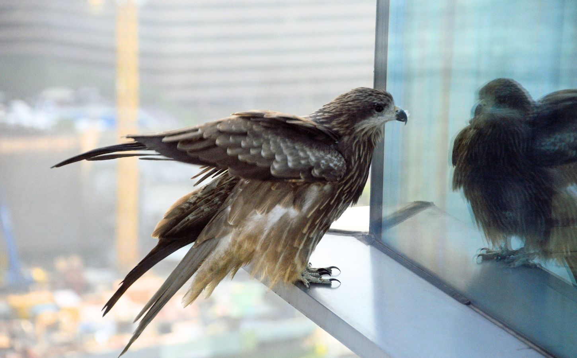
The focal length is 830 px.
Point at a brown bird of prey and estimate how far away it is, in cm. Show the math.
Location: (260, 191)
Opposite edges: (106, 304), (398, 107)
Size in the image = √((398 - 106)² + (304 - 107)²) = 352 px
Real size ≈ 50.0 cm
Depth = focal length · real size / size in the image = 830 · 50.0 / 352 = 117.9 cm
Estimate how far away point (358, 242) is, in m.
1.394
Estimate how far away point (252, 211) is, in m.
1.161
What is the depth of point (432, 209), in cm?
126.2
